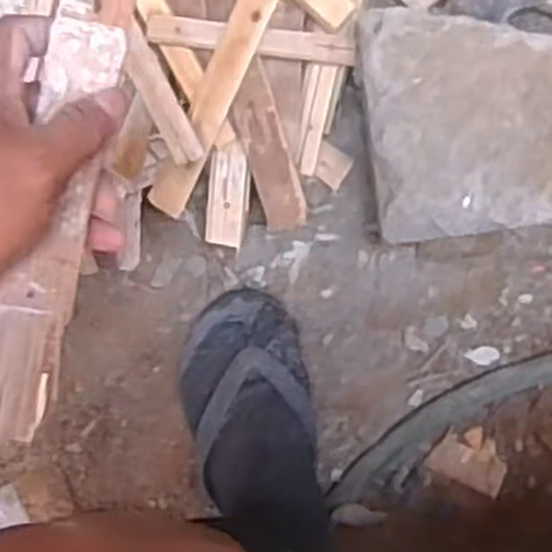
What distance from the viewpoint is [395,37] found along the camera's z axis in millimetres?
649

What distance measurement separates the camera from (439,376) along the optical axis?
0.793 meters

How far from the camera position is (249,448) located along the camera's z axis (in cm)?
71.8

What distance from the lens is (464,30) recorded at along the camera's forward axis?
25.55 inches

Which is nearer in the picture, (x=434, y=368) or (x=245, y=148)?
(x=245, y=148)

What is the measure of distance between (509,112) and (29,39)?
368 millimetres

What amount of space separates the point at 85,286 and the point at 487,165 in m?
0.331

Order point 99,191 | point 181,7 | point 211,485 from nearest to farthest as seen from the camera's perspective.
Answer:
point 99,191
point 181,7
point 211,485

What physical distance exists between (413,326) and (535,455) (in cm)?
15.3

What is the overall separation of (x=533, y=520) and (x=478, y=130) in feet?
1.134

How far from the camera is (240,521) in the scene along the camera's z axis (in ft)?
2.353

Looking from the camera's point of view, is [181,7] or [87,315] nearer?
[181,7]

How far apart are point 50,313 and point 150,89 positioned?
0.275 metres

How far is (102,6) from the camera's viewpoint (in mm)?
397

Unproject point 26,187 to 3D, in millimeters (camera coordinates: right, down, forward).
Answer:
(-99, -35, 363)

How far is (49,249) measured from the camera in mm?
412

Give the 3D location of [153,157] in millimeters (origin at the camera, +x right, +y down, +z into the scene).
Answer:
(-92, -89, 687)

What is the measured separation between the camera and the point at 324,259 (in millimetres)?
766

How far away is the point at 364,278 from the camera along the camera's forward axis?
2.522 feet

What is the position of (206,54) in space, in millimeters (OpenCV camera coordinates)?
(-51, -162, 673)

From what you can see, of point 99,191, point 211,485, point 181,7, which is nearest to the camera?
point 99,191

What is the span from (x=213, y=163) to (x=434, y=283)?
0.212 m
